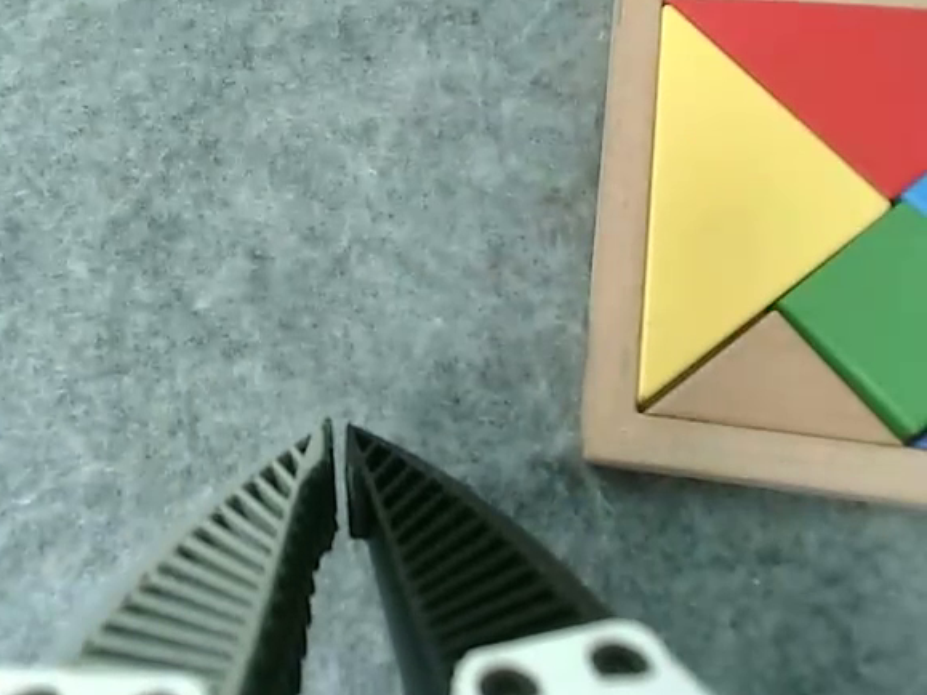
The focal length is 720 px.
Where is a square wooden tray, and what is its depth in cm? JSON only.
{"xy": [623, 436], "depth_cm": 14.5}
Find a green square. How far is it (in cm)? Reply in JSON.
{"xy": [860, 308], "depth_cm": 14.6}
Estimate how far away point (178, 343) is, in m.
0.17
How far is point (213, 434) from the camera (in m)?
0.16
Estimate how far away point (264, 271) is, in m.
0.17
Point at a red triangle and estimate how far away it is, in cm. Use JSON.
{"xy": [847, 64], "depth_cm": 16.3}
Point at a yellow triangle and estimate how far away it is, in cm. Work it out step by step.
Location: (754, 200)
Opposite edges: (651, 203), (874, 218)
Apparent size = sqrt((874 - 651)^2 + (218 - 203)^2) = 224 px
True size ≈ 4.5 cm
Distance = focal length * true size / apparent size = 720 * 4.5 / 224 = 14.5 cm
